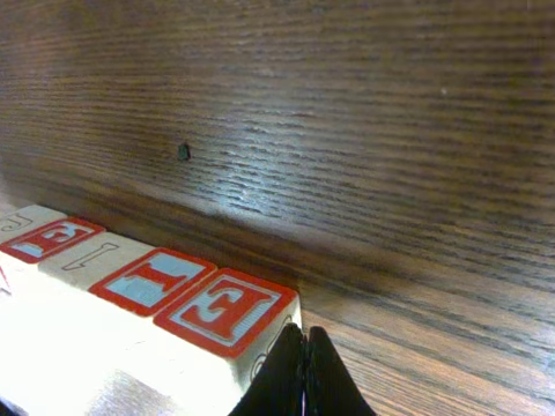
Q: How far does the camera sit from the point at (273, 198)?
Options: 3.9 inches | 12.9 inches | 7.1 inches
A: 3.9 inches
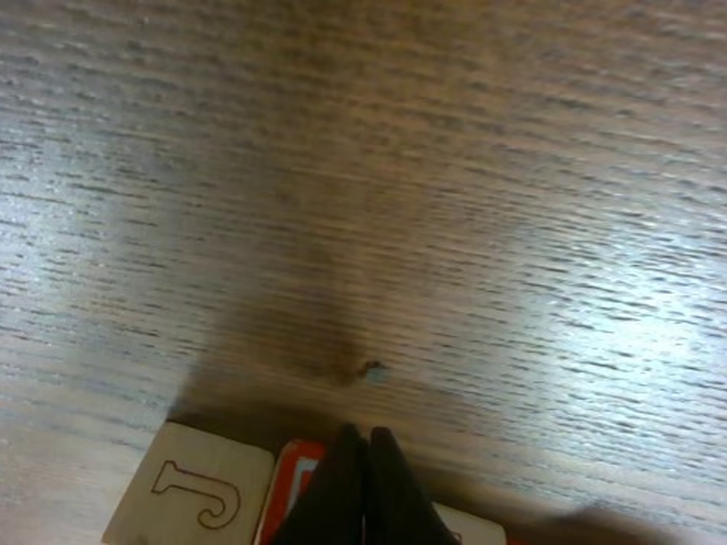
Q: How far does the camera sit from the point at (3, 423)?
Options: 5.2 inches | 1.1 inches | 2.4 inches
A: 5.2 inches
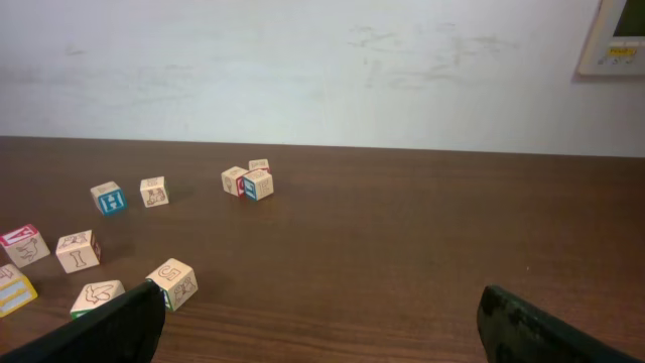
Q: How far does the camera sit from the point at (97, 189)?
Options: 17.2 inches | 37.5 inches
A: 17.2 inches
